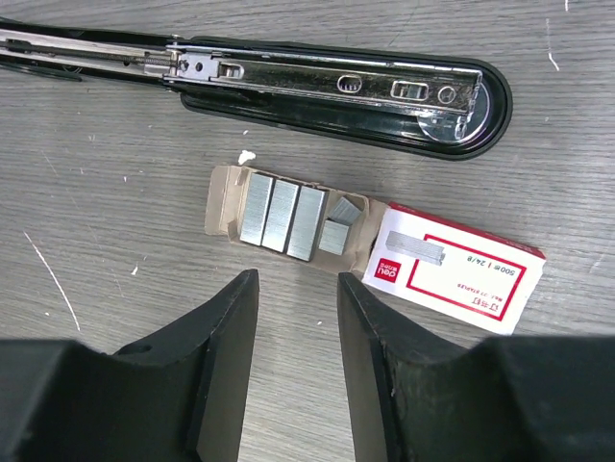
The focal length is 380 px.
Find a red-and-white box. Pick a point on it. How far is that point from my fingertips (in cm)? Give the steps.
Where the fingertips would meet: pixel (296, 280), depth ≈ 14.9 cm
Red-and-white box: pixel (466, 273), depth ≈ 16.3 cm
Forward = object depth - fingertip depth = 16.3 - 14.9 = 1.4 cm
Right of the fingertips ≈ 7.3 cm
Down from the fingertips ≈ -0.1 cm
Total distance = √(forward² + right² + down²) = √(1.4² + 7.3² + (-0.1)²) = 7.4 cm
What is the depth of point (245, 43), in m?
0.186
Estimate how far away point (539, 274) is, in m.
0.151
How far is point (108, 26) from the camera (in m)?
0.213
